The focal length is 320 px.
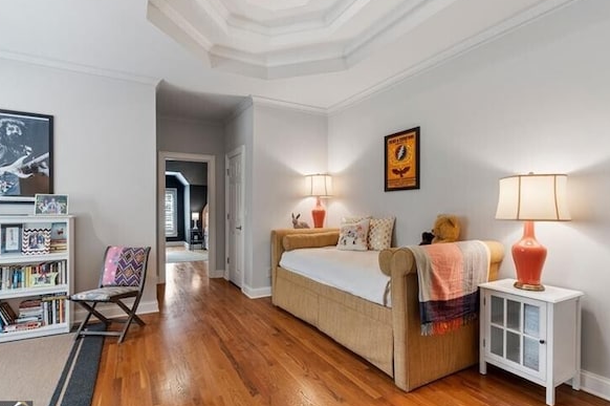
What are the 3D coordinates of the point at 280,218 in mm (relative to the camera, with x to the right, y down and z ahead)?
(-329, 207, 4274)

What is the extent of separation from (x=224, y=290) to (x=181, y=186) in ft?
22.9

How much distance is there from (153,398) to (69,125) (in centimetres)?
266

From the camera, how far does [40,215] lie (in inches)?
109

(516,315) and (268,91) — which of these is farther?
(268,91)

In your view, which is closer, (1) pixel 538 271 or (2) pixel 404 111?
(1) pixel 538 271

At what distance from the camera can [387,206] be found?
3.66 meters

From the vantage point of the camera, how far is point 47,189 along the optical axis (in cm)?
300

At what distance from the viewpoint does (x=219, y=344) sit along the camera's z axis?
2.70 metres

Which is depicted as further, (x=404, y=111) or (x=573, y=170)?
(x=404, y=111)

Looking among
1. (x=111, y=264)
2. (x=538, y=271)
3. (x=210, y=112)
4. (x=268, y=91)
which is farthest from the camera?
(x=210, y=112)

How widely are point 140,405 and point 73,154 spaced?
8.07 ft

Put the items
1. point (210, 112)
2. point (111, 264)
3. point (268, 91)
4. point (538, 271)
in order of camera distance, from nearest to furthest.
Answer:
point (538, 271) → point (111, 264) → point (268, 91) → point (210, 112)

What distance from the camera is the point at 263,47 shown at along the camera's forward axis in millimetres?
3237

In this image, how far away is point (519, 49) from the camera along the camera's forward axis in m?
2.40

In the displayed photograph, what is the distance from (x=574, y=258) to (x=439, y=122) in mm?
1529

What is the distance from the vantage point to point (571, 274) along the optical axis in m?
2.12

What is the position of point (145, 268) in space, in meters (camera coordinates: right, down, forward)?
(-1.53, 0.62, 3.06)

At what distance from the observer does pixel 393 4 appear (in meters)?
2.47

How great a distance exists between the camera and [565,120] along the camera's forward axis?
216 cm

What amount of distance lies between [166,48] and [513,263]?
3360 mm

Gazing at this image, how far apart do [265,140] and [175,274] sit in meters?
3.06

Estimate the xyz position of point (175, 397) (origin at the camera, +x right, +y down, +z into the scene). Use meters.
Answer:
(-0.79, 1.18, 1.96)
